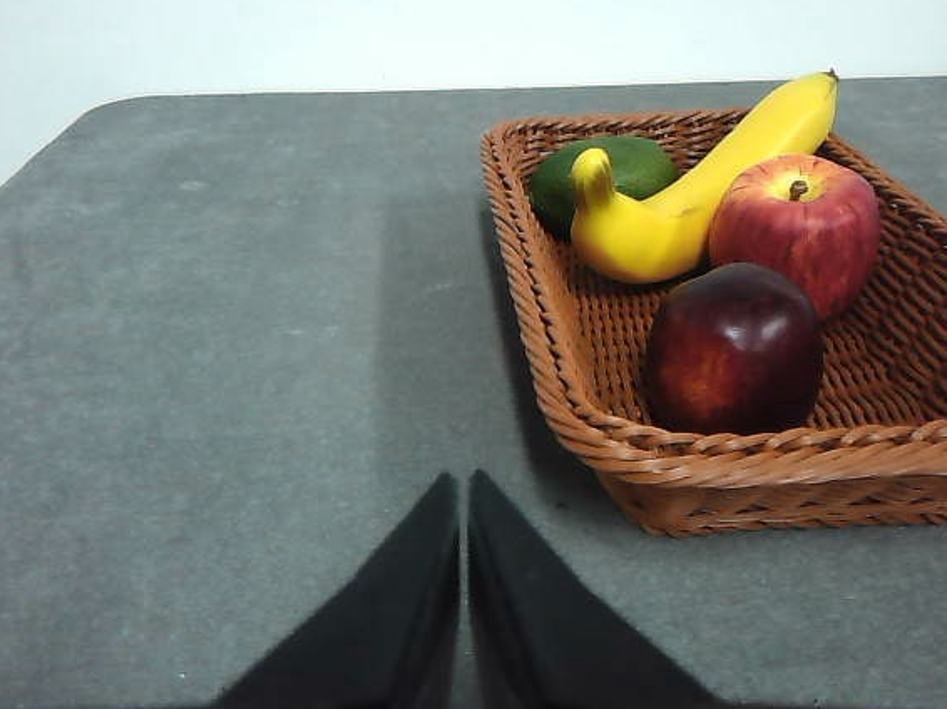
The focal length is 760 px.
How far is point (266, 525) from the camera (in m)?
0.268
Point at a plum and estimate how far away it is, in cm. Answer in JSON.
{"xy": [735, 348], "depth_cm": 26.4}
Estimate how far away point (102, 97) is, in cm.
68.1
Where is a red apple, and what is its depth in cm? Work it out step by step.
Location: (795, 229)
Endpoints: (728, 190), (874, 264)
Apparent span = sqrt((874 - 728)**2 + (264 - 190)**2) = 164 px
True span ~ 6.7 cm
Distance from the camera = focal length * true span / apparent span = 760 * 6.7 / 164 = 31.0 cm
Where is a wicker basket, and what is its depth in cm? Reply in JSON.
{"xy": [753, 459], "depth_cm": 21.0}
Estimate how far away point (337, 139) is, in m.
0.596
